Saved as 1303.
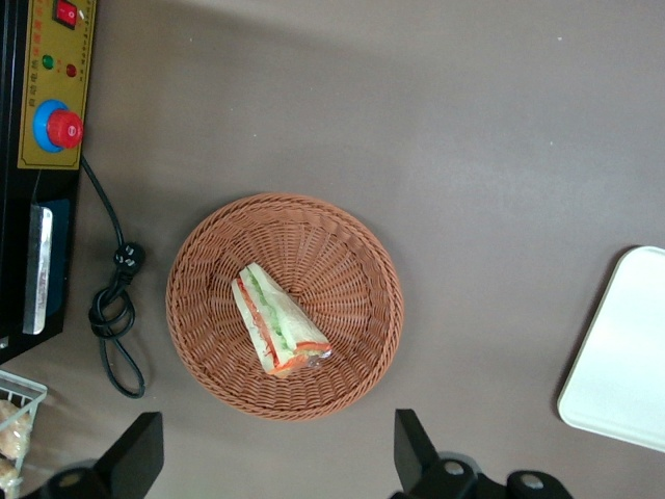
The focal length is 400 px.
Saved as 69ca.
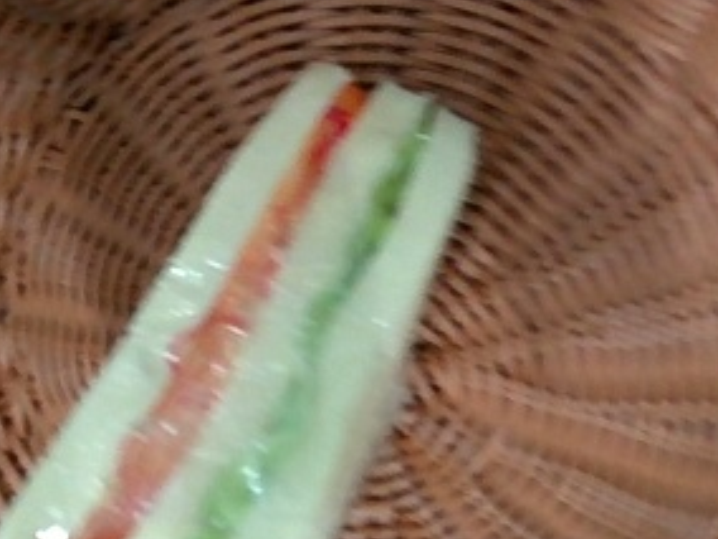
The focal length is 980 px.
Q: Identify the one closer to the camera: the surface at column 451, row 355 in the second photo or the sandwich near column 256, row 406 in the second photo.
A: the sandwich near column 256, row 406 in the second photo
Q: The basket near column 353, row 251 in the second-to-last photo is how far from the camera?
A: 51.8cm or so.
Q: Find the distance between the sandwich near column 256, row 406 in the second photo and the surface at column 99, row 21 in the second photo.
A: 12.2cm
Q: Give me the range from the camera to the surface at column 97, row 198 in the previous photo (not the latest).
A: About 53.6cm.
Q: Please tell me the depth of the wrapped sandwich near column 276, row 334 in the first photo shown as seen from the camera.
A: About 45.9cm from the camera.
